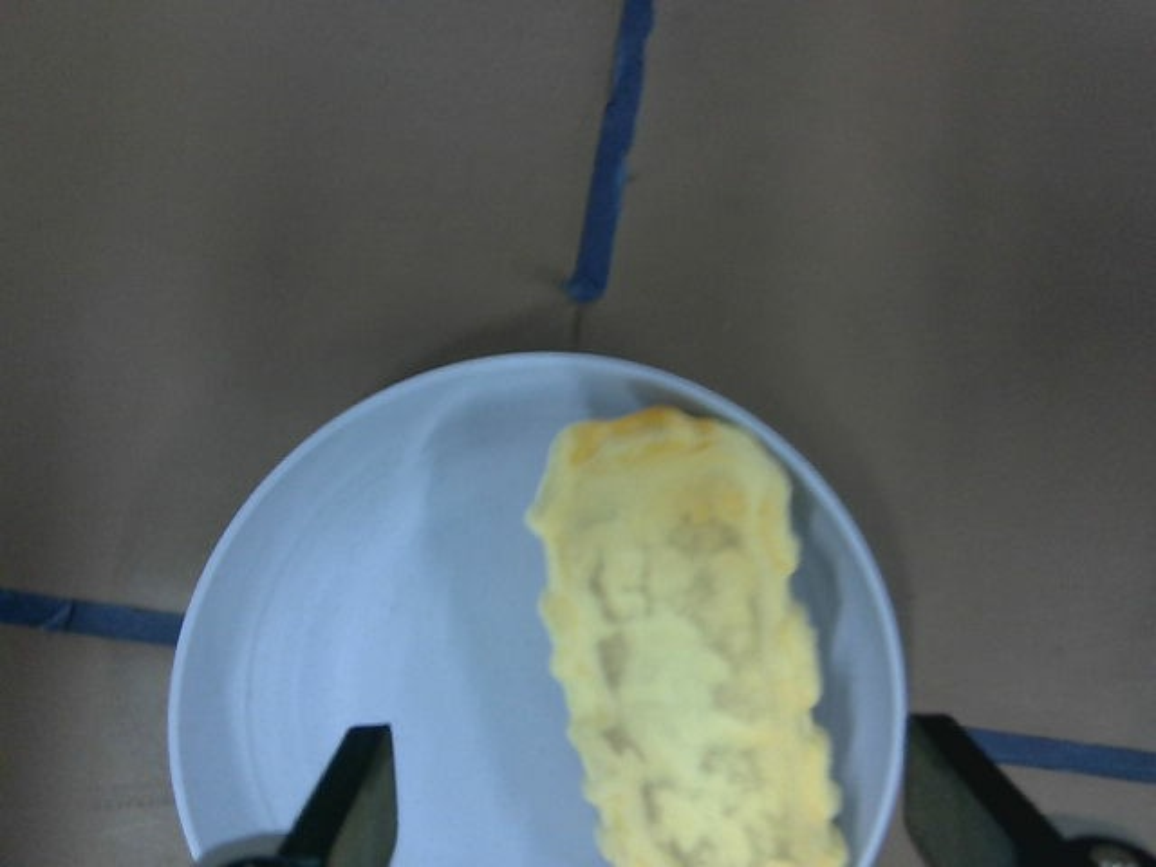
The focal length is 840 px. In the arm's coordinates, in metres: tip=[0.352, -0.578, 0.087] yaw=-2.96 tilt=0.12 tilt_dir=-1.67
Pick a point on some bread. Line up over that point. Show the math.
Bread: pixel (683, 663)
Where the gripper would land: (625, 676)
Error right in the picture ≈ 0.014 m
Error up in the picture ≈ 0.004 m
Picture right, in the arm's axes = (cos(yaw), sin(yaw)) = (cos(-2.96), sin(-2.96)) = (-0.984, -0.181)
Picture up, in the arm's axes = (-sin(yaw), cos(yaw)) = (0.181, -0.984)
Move = error right × picture right + error up × picture up = 0.014 × (-0.984, -0.181) + 0.004 × (0.181, -0.984) = (-0.013, -0.006) m
New position = tip + move = (0.352, -0.578) + (-0.013, -0.006) = (0.339, -0.584) m
Distance to move = √((-0.013)² + (-0.006)²) = 0.014 m
Lined up before the move (within 0.02 m)? 0.014 < 0.02, so yes
